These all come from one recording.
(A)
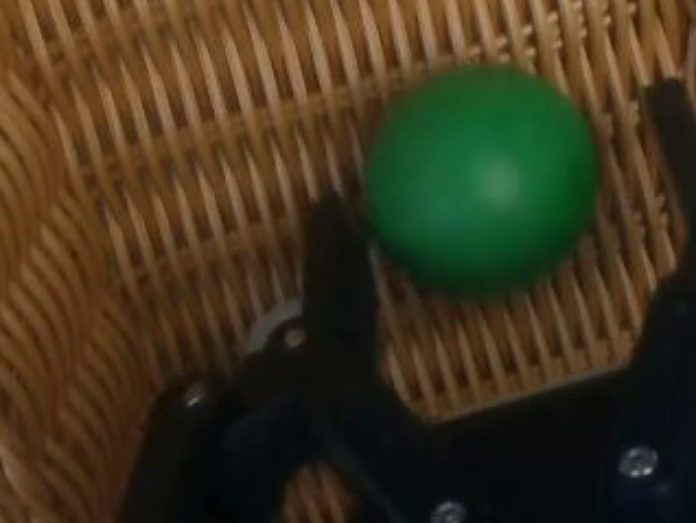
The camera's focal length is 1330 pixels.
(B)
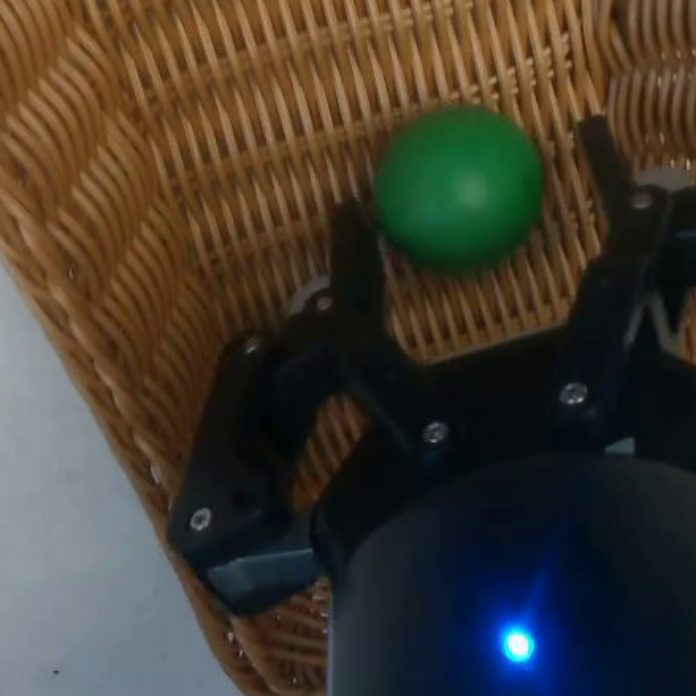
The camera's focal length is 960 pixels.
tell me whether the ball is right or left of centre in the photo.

right

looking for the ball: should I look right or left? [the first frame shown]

right

